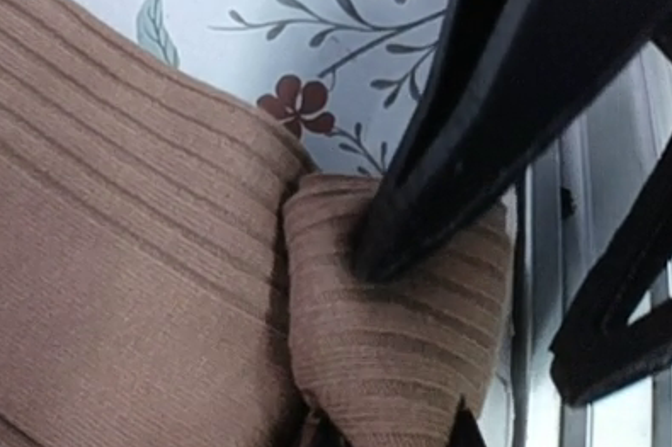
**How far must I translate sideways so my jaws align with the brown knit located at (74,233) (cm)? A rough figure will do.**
Left: 6 cm.

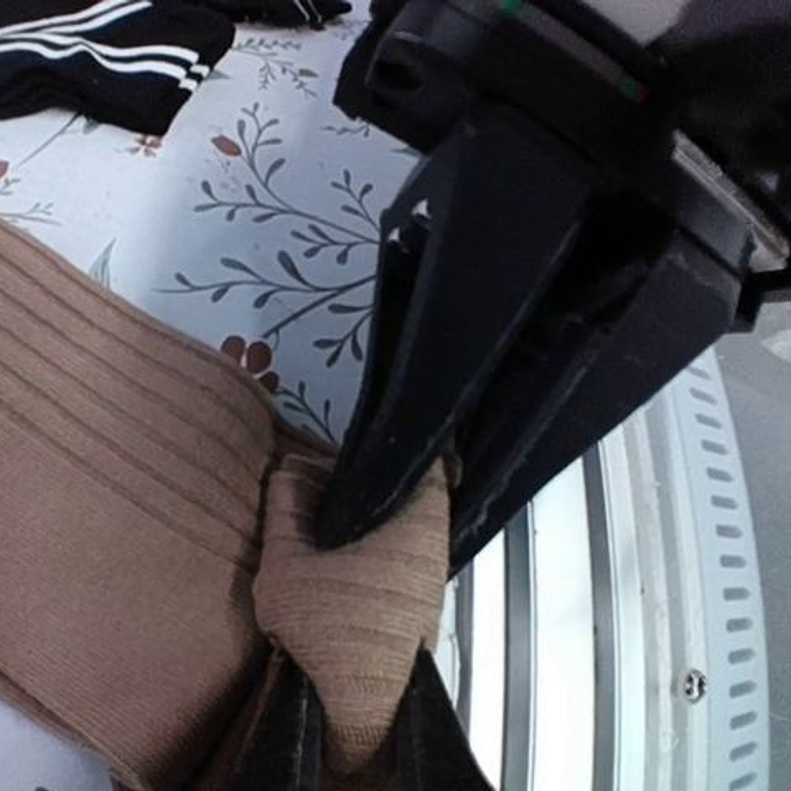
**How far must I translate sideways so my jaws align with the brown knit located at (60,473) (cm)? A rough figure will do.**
Left: 6 cm.

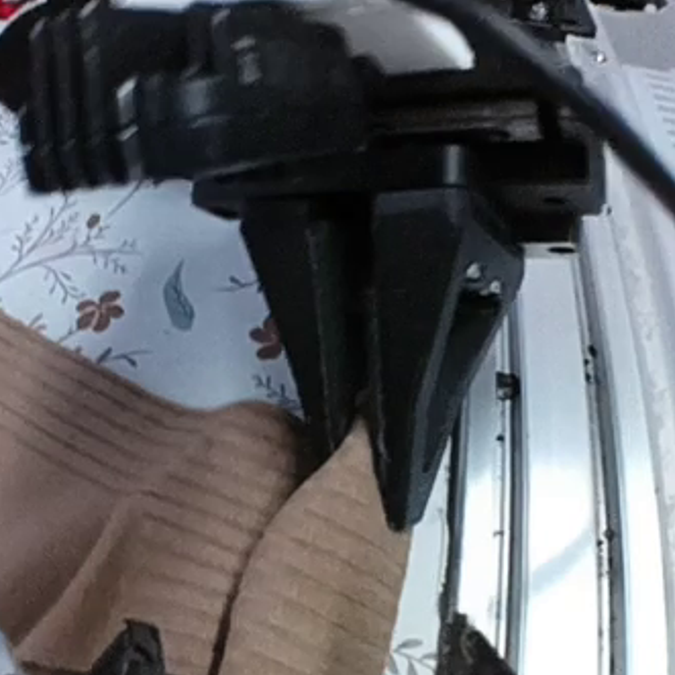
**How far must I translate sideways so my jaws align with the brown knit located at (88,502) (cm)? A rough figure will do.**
Left: 6 cm.

